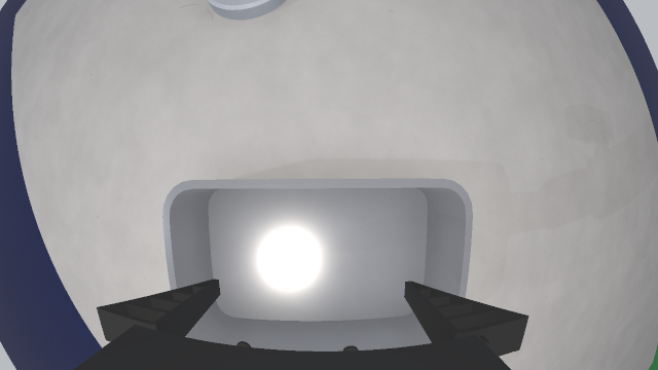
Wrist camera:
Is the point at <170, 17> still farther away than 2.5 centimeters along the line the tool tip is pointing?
yes
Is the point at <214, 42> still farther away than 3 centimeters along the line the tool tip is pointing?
yes
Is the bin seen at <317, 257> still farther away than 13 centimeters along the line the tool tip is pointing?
no
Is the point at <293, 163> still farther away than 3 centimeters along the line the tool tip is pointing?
yes
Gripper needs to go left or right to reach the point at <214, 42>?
left
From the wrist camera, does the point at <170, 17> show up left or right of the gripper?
left
